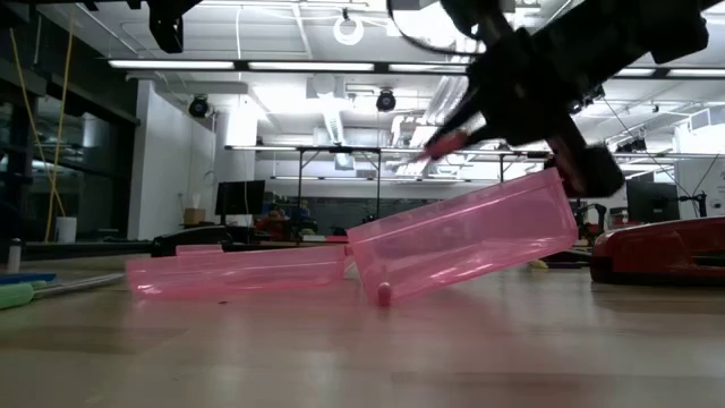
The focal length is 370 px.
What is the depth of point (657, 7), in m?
0.246
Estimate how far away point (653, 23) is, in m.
0.247
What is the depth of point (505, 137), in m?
0.285
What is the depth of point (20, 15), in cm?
36.8
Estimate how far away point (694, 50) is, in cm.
26.8
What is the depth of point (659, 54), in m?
0.292
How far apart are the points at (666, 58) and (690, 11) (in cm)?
4.0
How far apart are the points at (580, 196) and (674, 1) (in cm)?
14.2
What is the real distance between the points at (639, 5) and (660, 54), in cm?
7.1
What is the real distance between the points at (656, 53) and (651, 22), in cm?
6.2
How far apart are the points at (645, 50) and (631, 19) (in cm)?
2.8
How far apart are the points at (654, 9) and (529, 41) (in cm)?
8.9
